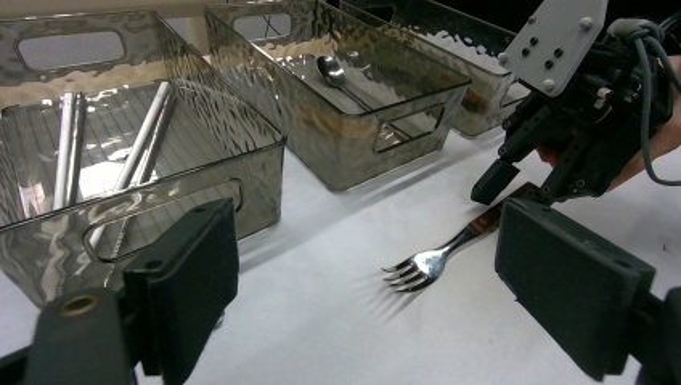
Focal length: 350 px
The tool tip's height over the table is 12.1 cm.
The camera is 20.1 cm above the table.
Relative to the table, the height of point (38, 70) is 3.2 cm.
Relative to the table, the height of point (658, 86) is 13.5 cm.
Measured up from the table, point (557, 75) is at 13.1 cm.
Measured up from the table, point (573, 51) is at 14.4 cm.
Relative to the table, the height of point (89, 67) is 2.8 cm.
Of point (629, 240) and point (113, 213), point (629, 240) is lower.
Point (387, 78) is 3.3 cm above the table.
